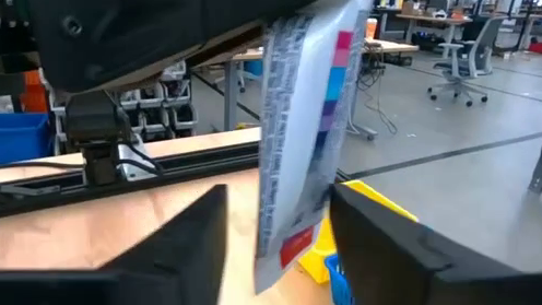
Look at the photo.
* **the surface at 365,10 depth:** 8.3 centimeters
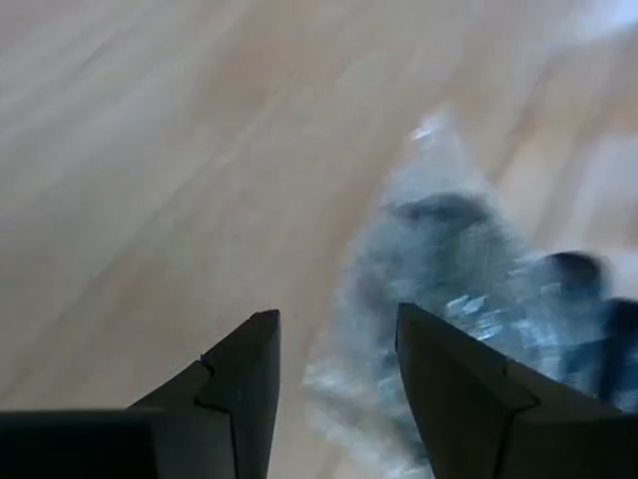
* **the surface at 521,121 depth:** 21.6 centimeters
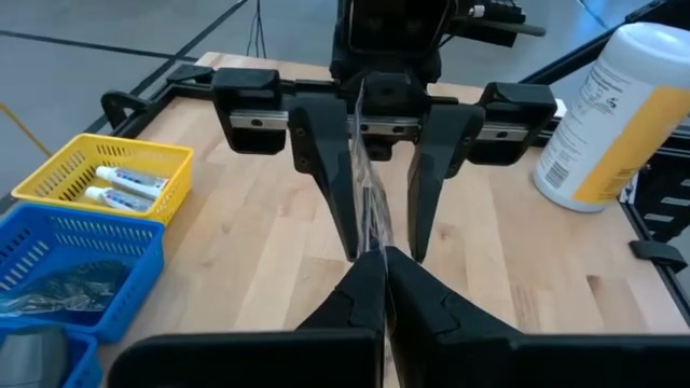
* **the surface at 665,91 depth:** 35.0 centimeters
